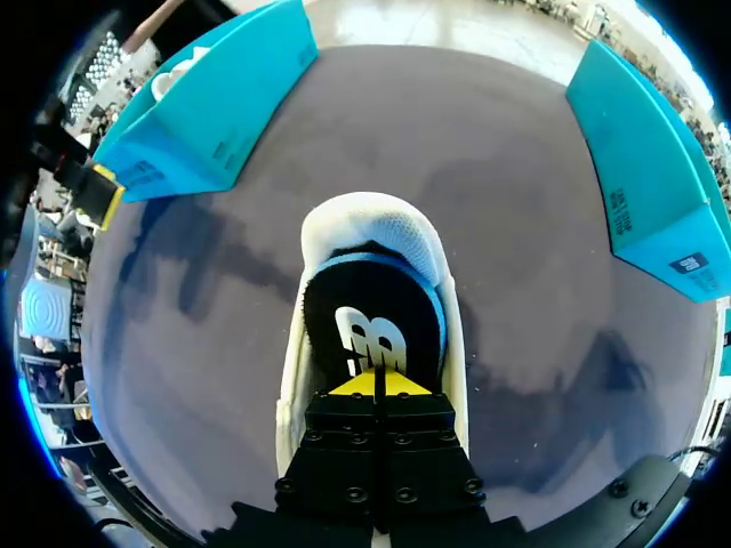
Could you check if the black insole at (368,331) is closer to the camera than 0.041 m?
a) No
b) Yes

a

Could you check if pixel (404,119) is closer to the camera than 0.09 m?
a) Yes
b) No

b

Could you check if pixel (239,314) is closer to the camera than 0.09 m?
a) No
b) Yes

a

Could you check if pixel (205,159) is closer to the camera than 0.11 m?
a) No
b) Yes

a

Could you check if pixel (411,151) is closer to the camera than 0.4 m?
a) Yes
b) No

a

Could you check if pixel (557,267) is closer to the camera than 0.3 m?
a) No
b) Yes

b

